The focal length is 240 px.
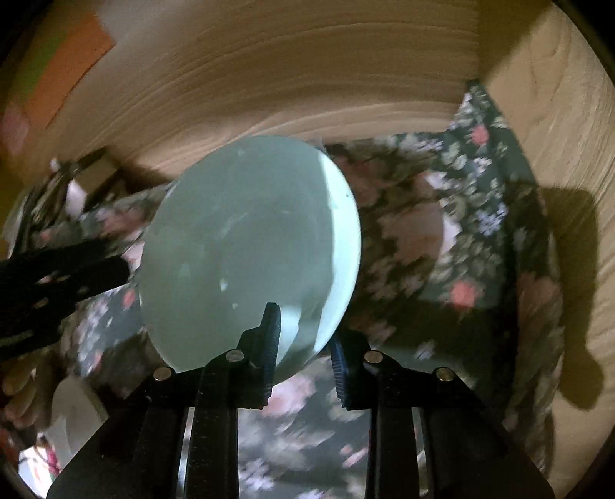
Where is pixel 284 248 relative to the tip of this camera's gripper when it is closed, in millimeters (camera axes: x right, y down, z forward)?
(-12, -41, 29)

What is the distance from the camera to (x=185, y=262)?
0.528ft

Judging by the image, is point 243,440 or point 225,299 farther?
point 225,299

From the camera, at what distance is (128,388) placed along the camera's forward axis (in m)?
0.147

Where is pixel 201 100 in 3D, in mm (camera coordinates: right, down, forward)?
(-103, -160, 193)

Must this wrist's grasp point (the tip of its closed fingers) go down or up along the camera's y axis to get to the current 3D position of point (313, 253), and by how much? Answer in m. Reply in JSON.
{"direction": "up", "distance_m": 0.037}

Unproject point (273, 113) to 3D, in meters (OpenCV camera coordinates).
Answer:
(-0.028, -0.144, 0.211)

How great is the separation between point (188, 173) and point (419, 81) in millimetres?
219

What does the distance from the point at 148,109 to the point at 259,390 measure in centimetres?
29.4

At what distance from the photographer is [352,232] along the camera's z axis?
0.350 ft

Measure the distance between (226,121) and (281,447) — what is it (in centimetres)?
29.0

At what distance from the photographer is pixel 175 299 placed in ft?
0.486

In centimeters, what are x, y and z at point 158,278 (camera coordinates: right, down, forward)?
(-10.0, 1.7, 14.4)

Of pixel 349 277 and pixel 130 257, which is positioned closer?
pixel 349 277

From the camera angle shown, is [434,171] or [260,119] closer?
[434,171]

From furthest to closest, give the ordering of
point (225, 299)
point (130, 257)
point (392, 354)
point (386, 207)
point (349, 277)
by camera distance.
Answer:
point (130, 257) > point (386, 207) > point (225, 299) > point (392, 354) > point (349, 277)

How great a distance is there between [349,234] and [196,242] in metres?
0.116

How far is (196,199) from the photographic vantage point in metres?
0.161

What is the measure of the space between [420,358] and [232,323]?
12.0 centimetres

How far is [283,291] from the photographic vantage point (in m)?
0.148

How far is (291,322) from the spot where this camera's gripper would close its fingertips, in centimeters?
1.2

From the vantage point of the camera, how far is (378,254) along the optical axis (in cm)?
15.8

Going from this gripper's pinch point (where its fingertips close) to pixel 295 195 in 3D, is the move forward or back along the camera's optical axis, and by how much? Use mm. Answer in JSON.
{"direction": "forward", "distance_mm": 25}

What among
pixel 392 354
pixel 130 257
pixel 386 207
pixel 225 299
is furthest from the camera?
pixel 130 257

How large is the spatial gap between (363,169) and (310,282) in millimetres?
125

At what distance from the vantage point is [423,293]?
13.5 cm

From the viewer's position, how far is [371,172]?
0.202 meters
